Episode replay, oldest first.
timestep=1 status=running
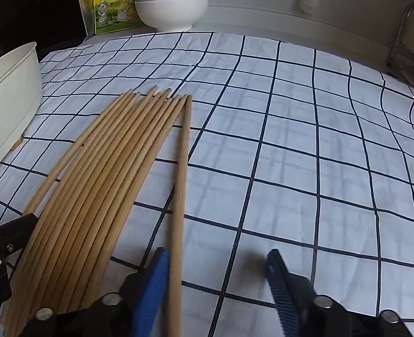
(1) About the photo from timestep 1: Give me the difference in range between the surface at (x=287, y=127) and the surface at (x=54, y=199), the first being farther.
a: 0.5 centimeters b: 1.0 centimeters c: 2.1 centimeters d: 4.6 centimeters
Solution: d
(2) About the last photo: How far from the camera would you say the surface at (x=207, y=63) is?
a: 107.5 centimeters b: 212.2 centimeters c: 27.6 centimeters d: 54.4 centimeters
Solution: c
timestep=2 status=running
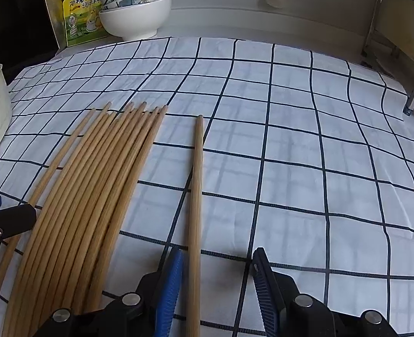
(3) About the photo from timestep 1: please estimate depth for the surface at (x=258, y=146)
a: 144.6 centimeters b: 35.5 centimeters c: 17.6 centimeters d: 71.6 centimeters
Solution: c
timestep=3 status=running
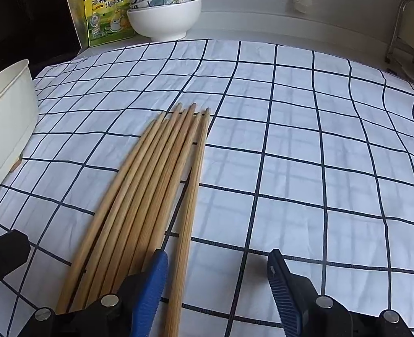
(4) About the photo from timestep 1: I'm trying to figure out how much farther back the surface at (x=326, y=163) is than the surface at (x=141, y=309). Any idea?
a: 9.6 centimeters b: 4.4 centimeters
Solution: a
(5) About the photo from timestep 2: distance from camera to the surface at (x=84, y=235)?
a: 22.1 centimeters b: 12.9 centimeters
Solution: b
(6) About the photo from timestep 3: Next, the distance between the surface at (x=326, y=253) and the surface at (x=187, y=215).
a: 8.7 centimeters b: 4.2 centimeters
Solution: a
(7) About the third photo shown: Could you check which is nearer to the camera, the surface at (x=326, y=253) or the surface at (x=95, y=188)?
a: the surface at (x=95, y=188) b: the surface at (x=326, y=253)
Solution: b
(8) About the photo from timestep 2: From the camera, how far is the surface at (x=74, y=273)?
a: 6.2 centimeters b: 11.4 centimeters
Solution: b
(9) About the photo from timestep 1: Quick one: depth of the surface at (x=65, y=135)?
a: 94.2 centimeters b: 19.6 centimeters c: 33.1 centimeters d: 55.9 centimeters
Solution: b
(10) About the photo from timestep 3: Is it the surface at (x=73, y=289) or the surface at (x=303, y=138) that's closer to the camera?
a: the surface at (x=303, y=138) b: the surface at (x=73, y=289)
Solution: b
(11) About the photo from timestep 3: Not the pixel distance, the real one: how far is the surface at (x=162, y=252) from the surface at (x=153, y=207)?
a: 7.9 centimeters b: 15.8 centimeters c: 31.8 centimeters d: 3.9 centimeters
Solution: d
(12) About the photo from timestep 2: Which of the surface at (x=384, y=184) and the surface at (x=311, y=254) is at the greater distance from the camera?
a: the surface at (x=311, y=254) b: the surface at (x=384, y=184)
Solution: b
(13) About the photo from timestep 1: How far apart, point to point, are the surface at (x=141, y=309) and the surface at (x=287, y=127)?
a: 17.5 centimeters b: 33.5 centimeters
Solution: a
